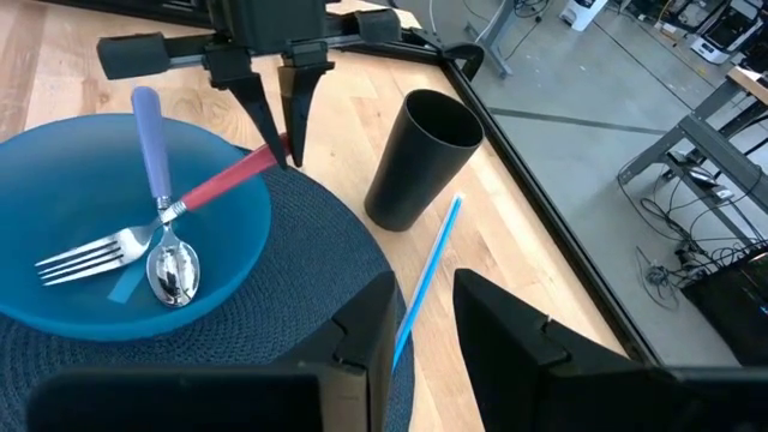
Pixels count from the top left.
In a horizontally flipped print of this photo, which half, right or left, should you tell a friend to check for the part of the blue bowl at pixel (76, 196)? Return JSON.
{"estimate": "right"}
Of the purple handle or the blue straw, which would a right-moving sweep hit last? Return JSON.
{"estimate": "the blue straw"}
Would turning the camera to the right make the purple handle drift toward the edge of the frame? Return JSON.
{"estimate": "yes"}
With focus locked on the blue straw, does the purple handle sit in front of the focus or behind the focus? Return JSON.
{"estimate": "in front of the focus"}
